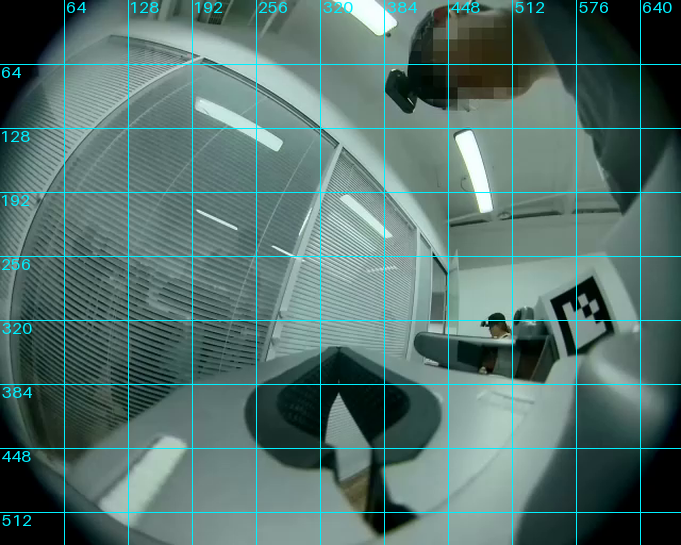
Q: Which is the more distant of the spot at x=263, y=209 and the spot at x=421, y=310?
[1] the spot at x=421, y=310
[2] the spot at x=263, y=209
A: [1] the spot at x=421, y=310
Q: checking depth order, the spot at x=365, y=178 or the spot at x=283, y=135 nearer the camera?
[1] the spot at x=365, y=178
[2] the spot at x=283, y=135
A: [2] the spot at x=283, y=135
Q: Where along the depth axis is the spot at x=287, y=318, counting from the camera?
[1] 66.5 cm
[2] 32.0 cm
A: [1] 66.5 cm
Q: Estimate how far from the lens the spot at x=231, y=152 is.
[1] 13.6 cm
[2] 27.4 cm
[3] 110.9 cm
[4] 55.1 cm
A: [4] 55.1 cm
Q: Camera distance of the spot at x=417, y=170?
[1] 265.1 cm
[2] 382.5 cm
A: [1] 265.1 cm
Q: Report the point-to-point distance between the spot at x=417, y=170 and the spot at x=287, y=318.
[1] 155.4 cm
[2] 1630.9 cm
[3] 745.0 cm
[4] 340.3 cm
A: [4] 340.3 cm
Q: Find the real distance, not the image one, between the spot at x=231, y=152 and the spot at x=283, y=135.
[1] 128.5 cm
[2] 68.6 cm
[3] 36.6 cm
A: [3] 36.6 cm
